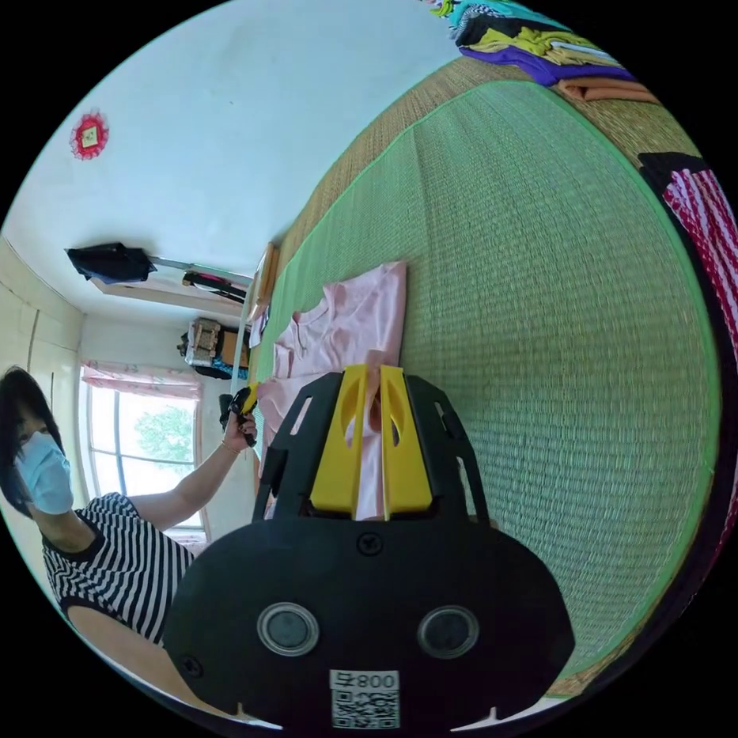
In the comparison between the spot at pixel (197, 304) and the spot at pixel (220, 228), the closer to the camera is the spot at pixel (220, 228).
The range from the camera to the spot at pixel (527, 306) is 6.8 inches.
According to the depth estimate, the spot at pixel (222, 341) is 124.6 inches from the camera.
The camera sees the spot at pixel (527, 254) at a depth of 6.8 inches.
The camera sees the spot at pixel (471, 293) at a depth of 9.0 inches.
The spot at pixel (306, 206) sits 39.1 inches from the camera.
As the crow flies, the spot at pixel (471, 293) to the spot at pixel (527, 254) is 3.0 inches.
